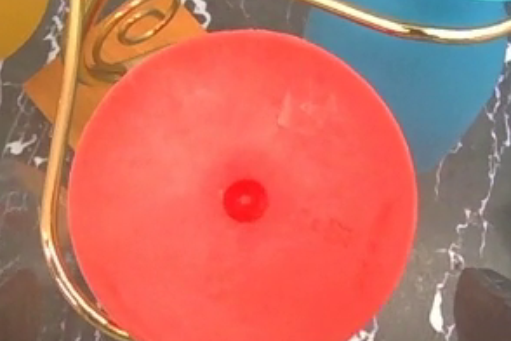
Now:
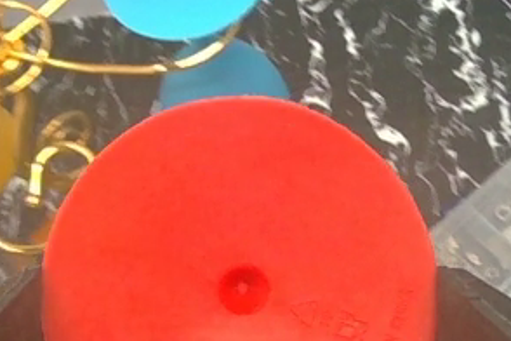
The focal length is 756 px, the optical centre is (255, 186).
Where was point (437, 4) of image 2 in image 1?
out of view
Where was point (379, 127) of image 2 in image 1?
hidden
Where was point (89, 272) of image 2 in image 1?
moved
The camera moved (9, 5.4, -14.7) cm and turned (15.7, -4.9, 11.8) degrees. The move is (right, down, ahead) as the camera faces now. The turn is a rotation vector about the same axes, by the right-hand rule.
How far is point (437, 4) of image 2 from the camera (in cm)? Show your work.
In image 1: out of view, so can't triangulate
Depth by eye ~ 71.8 cm
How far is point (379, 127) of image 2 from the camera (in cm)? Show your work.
In image 1: hidden, so can't triangulate
Depth by eye ~ 67.6 cm
